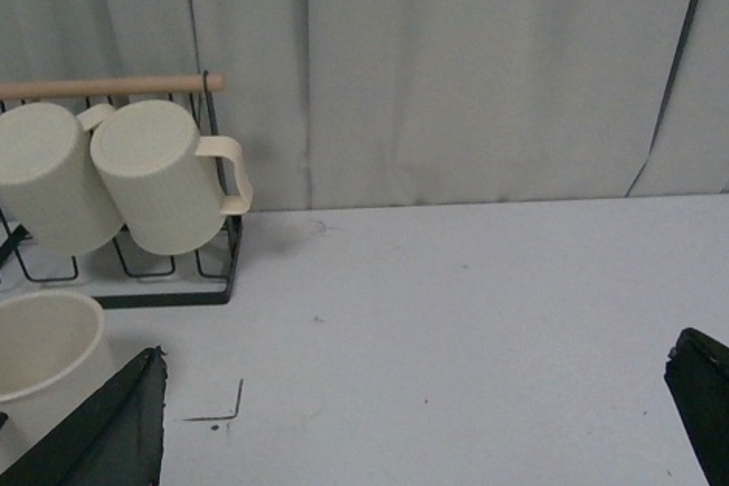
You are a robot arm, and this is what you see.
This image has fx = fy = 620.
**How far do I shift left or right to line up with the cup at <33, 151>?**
22.2 centimetres to the left

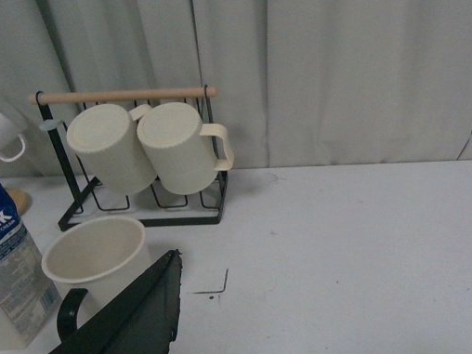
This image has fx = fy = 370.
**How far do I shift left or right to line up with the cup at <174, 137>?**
13.9 centimetres to the left

